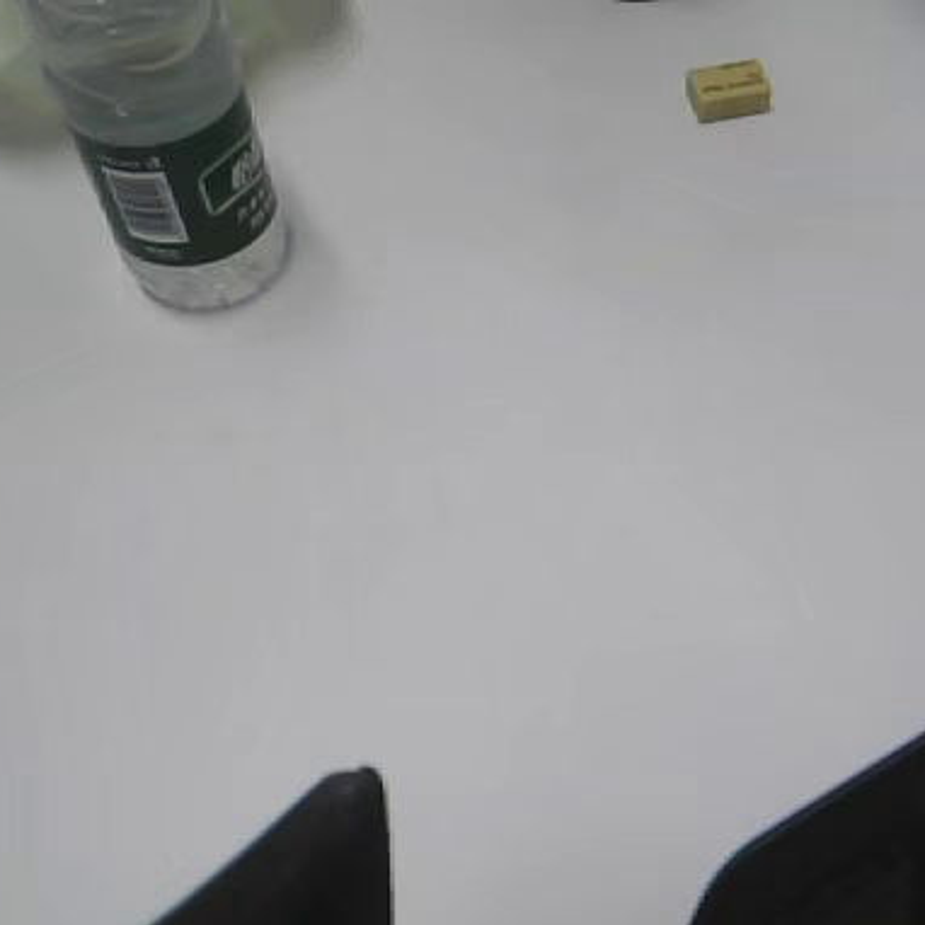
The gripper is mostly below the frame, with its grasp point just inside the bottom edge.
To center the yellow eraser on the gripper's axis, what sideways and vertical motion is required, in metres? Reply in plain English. It needs 0.04 metres to the right and 0.07 metres up.
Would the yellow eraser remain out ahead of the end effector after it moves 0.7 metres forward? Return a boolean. False
